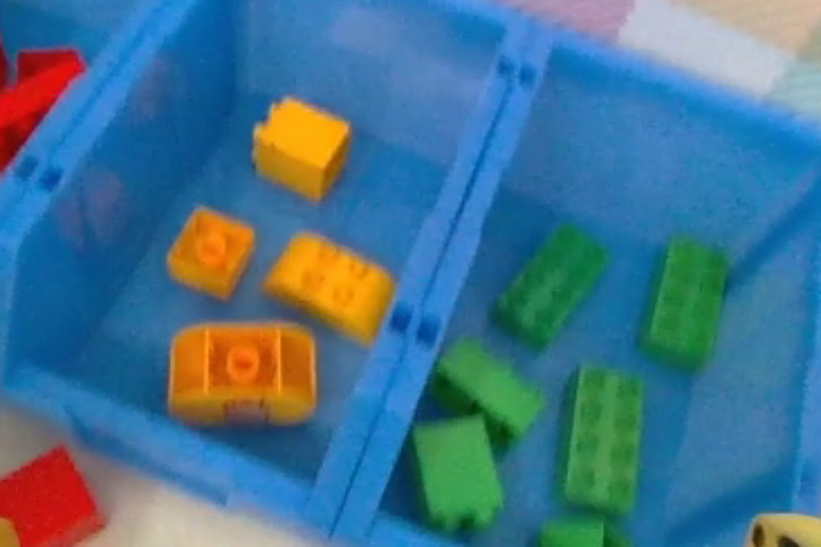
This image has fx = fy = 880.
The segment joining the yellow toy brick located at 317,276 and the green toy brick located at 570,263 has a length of 128mm.
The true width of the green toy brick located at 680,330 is 34mm.
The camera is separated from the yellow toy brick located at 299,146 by 449mm.
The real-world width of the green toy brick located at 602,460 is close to 32mm.
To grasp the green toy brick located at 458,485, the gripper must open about 35mm.
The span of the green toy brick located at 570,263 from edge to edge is 32mm.
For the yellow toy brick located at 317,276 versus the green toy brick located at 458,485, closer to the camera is the green toy brick.
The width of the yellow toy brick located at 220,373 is 43mm.
